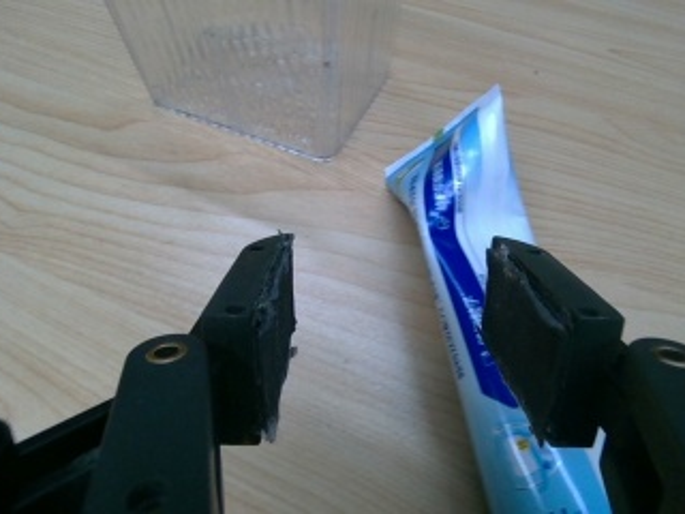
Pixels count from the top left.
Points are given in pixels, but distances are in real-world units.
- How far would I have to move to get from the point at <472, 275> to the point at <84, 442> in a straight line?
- That's roughly 4.3 in.
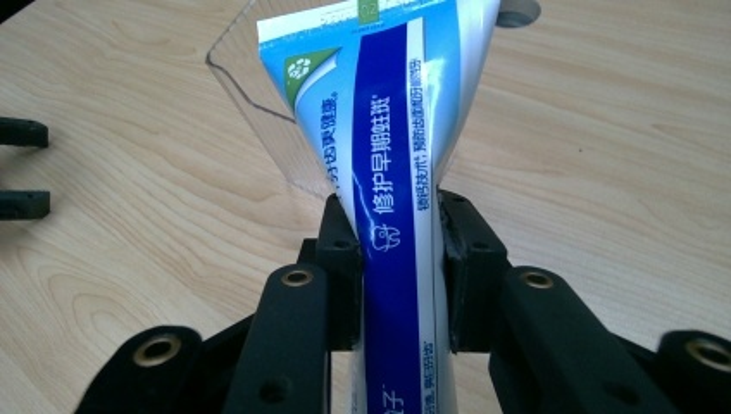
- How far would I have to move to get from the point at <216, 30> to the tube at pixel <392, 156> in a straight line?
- That's roughly 14.8 in.
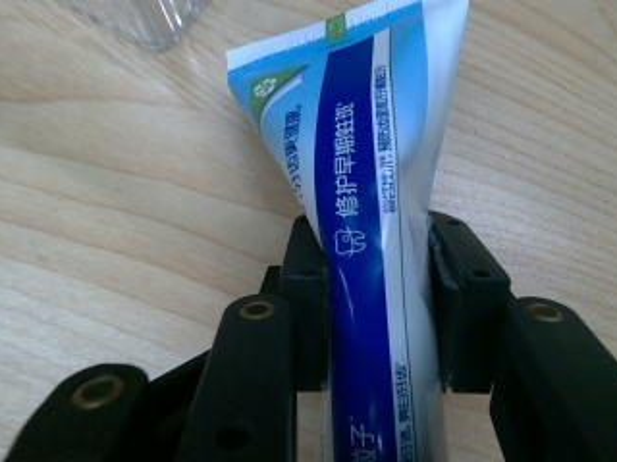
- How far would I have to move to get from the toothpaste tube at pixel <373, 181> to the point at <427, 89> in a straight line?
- That's roughly 0.8 in.
